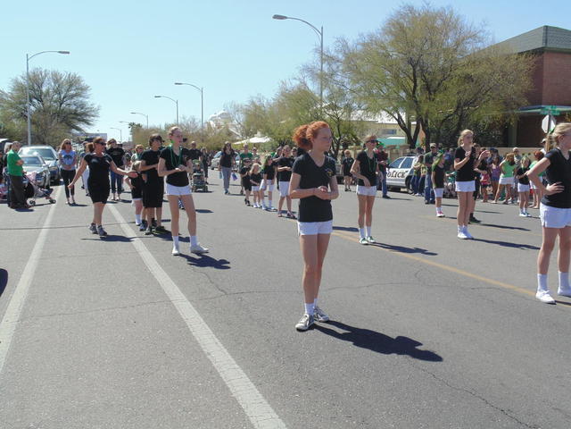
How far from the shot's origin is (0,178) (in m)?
8.77

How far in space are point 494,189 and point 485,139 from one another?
20250 mm

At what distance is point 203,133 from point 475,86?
169 feet

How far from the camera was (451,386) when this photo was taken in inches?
156

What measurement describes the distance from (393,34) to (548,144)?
26346 millimetres

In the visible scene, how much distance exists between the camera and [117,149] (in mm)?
16297

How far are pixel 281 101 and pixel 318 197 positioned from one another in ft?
156

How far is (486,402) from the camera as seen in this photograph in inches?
147

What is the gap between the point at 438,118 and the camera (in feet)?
102

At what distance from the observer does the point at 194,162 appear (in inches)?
889

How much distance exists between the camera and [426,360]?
175 inches

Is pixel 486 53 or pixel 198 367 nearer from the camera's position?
pixel 198 367

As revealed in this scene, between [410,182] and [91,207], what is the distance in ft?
42.4

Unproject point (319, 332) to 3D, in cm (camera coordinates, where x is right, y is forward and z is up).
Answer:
(31, 511, -108)

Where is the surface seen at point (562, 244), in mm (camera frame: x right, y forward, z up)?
(3035, 6141, -327)

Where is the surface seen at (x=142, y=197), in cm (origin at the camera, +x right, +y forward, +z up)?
(-287, 1125, 35)

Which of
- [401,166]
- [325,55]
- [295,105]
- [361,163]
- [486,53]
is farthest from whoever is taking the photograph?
[295,105]

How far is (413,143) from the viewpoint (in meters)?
34.7

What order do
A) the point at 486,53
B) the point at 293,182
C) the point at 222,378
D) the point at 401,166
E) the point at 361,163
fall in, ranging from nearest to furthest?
the point at 222,378 < the point at 293,182 < the point at 361,163 < the point at 401,166 < the point at 486,53

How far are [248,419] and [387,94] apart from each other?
99.6 feet

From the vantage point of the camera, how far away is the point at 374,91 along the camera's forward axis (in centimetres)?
3281

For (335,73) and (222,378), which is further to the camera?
(335,73)

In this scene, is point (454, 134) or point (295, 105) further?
point (295, 105)
